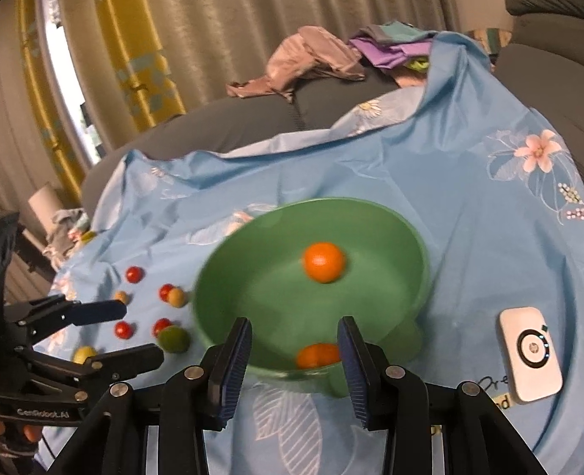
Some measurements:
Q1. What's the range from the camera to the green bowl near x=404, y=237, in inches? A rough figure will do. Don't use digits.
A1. nine inches

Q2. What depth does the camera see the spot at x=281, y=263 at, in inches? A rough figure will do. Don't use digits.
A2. twelve inches

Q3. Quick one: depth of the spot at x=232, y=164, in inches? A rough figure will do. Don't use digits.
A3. twenty-five inches

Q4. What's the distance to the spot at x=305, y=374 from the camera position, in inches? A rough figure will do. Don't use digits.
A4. five inches

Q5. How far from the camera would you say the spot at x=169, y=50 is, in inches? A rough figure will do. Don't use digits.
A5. thirty-two inches

